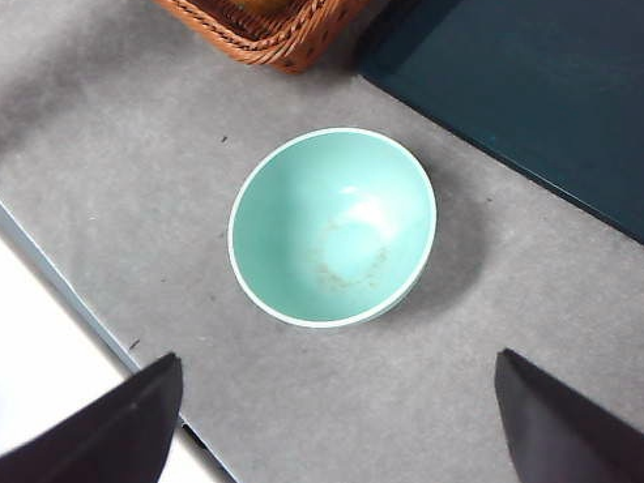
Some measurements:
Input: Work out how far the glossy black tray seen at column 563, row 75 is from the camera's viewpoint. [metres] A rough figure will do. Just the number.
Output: 0.37
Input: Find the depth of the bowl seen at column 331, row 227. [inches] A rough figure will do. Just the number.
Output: 15
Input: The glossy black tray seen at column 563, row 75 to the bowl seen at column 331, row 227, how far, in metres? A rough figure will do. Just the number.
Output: 0.18
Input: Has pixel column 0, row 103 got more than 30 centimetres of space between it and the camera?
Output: Yes.
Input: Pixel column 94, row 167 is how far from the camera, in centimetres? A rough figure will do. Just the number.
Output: 46
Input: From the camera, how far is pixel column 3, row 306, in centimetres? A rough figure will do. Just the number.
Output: 44
